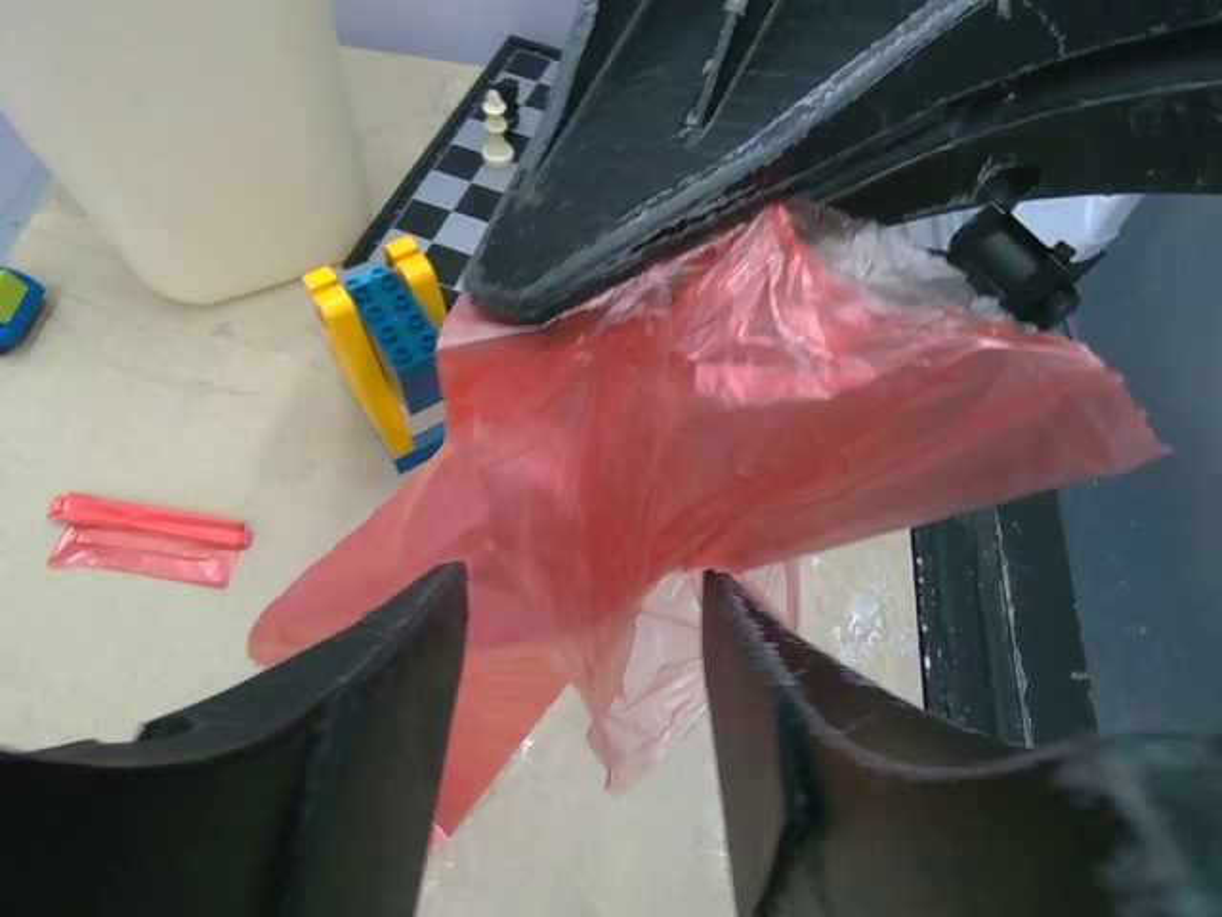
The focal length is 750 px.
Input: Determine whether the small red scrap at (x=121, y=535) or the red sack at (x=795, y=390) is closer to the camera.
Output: the red sack
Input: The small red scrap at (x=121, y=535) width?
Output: 4.3 cm
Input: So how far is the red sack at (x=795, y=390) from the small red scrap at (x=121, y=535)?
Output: 52.2 cm
